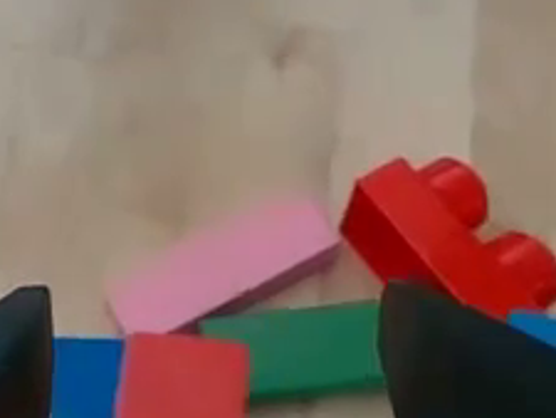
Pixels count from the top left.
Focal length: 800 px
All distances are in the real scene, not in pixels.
**Question:** What's the distance between point (334, 243) and point (408, 327)?
**Answer:** 161 millimetres.

**Question:** What's the depth to point (300, 216)?
**Answer:** 267 millimetres.

**Question:** How far is point (371, 70) from me, looking through this camera?
**Answer:** 319 millimetres.

**Question:** From the camera, how far is point (408, 327)?
**Answer:** 102 millimetres.

**Question:** From this vantage point, how far off is point (255, 337)?
**Answer:** 242 millimetres.

**Question:** Is point (196, 142) or point (530, 414) the nearer one?
**Answer:** Point (530, 414).

**Question:** How far does the camera sit from point (334, 243)?
**Answer:** 263 millimetres.

